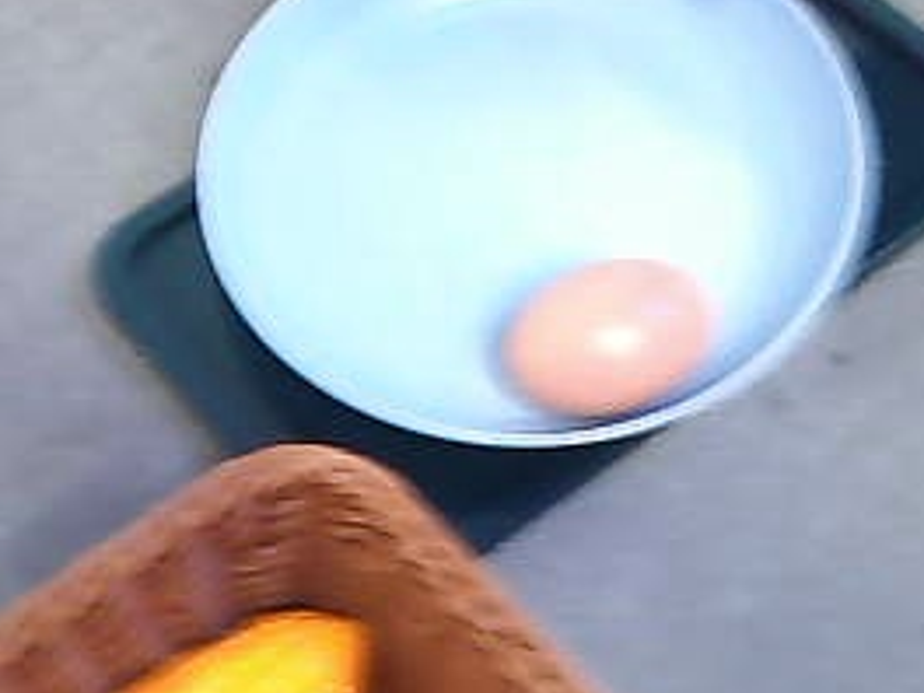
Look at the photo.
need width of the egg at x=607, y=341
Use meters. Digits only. 0.065
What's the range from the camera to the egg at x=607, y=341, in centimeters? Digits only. 47.1
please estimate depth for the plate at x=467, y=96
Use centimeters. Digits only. 54.5
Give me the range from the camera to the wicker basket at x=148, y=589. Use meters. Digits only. 0.418
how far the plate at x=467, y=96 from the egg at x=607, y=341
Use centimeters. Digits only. 12.2
